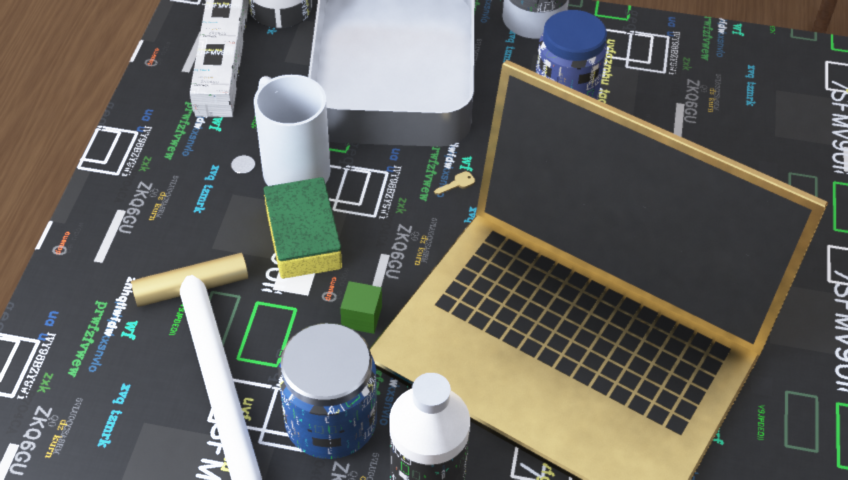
The surface at (x=552, y=272) is at a depth of 122 centimeters.
The block at (x=361, y=307) is at a depth of 116 centimeters.
The laptop at (x=603, y=287) is at a depth of 121 centimeters.
The key at (x=458, y=182) is at a depth of 130 centimeters.
The surface at (x=765, y=477) is at a depth of 110 centimeters.
The surface at (x=235, y=28) is at a depth of 140 centimeters.
The bottle at (x=429, y=432) has a depth from the camera of 98 centimeters.
Along the camera's viewing axis, the surface at (x=262, y=147) is 126 centimeters out.
